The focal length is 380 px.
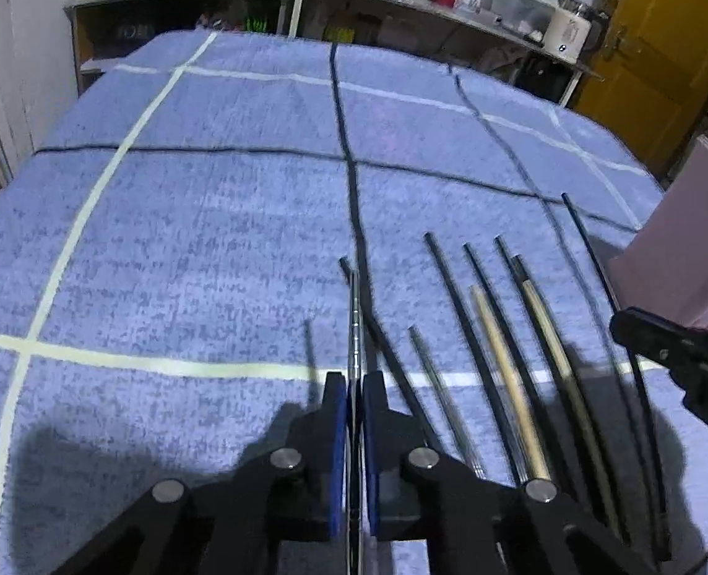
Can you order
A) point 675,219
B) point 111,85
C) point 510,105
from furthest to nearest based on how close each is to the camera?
1. point 510,105
2. point 111,85
3. point 675,219

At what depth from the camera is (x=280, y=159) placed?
242 millimetres

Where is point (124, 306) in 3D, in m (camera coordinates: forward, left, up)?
(0.153, 0.106, -0.009)

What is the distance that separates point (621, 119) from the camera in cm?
126.4

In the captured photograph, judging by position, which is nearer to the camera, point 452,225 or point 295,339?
point 295,339

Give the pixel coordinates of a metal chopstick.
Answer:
(354, 324)

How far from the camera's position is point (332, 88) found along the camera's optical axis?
0.34 metres

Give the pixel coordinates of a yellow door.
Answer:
[660,46]

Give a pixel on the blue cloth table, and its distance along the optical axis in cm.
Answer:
(208, 243), 18.6 cm

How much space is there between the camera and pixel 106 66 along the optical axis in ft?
2.91

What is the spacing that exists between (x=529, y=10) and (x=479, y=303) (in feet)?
4.81

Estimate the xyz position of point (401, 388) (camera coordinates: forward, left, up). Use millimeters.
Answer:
(163, -21, -45)

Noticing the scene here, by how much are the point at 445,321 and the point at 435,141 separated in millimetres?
188

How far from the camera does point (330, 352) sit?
0.17 m

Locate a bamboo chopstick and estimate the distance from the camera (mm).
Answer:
(499, 355), 184 mm

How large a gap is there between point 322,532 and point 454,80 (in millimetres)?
507

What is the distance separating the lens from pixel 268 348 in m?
0.16

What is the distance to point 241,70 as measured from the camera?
12.90 inches

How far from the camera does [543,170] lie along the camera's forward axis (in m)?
0.33

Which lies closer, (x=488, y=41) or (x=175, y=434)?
(x=175, y=434)
